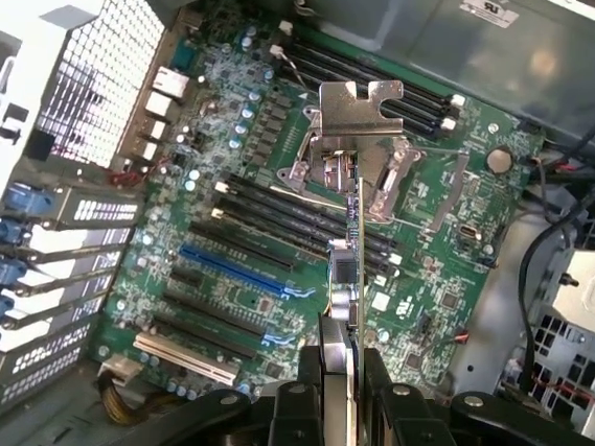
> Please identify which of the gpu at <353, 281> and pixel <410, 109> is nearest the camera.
The gpu at <353, 281>.
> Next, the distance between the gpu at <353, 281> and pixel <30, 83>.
Approx. 17.1 cm.
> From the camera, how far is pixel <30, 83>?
Approx. 19.0 cm.
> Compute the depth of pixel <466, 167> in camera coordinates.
Approx. 33.4 cm.
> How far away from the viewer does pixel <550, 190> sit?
Approx. 34.5 cm.
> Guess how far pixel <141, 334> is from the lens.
Approx. 33.1 cm.
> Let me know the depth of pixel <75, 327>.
Approx. 30.7 cm.
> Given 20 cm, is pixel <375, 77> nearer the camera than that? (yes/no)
No.
